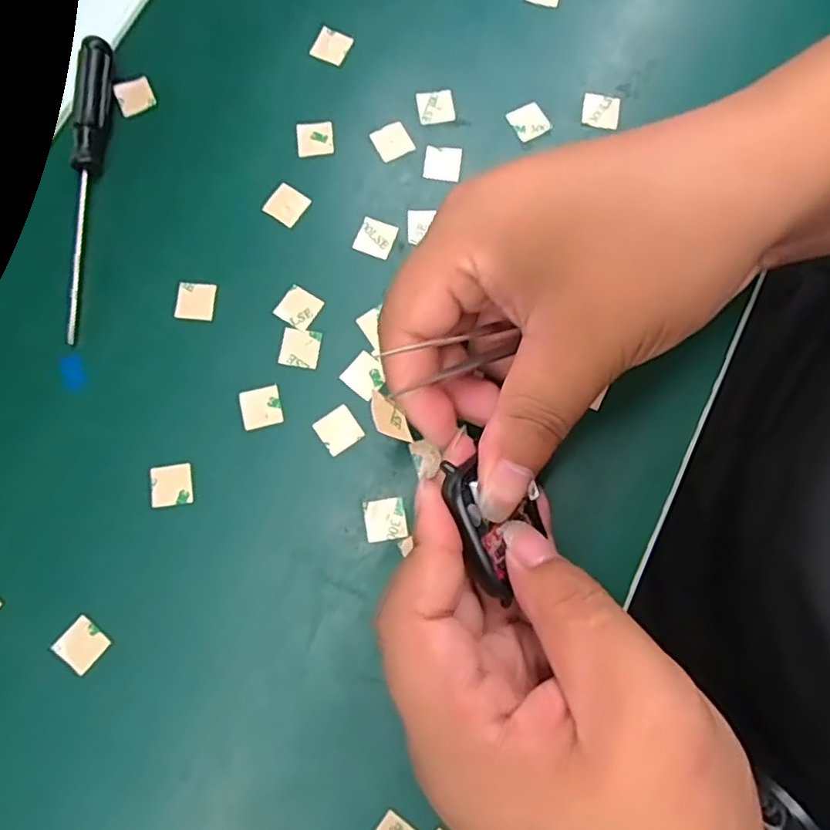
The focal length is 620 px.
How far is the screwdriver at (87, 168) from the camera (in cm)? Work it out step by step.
Opposite edges: (99, 37), (70, 347)
Physical size parallel to the image plane ~ 12.9 cm
Apparent size = sqrt((99 - 70)**2 + (347 - 37)**2) = 311 px
Depth = focal length * physical size / apparent size = 620 * 12.9 / 311 = 25.7 cm
